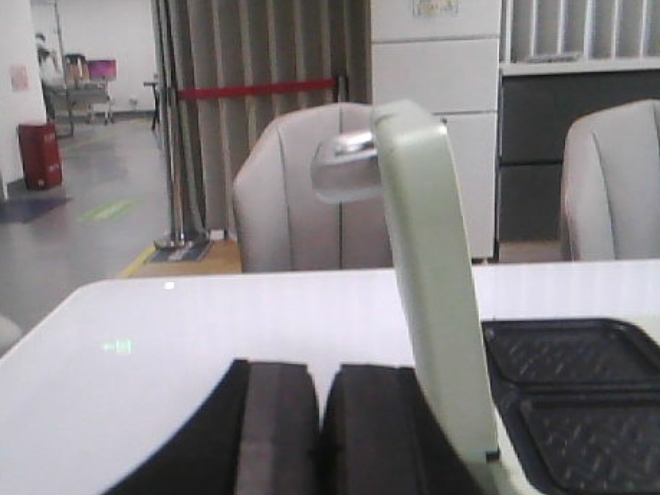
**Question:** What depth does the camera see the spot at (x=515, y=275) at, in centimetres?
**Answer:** Its depth is about 89.5 cm.

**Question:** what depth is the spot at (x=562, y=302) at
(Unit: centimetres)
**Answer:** Close to 79.2 cm.

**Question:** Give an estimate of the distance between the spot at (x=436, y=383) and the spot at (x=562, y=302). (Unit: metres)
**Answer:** About 0.504 m apart.

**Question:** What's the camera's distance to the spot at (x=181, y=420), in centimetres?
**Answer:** Its depth is about 56.8 cm.

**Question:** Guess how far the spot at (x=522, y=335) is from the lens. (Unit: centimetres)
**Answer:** Looks like 57.4 cm.

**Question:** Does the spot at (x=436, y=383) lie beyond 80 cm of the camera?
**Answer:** no

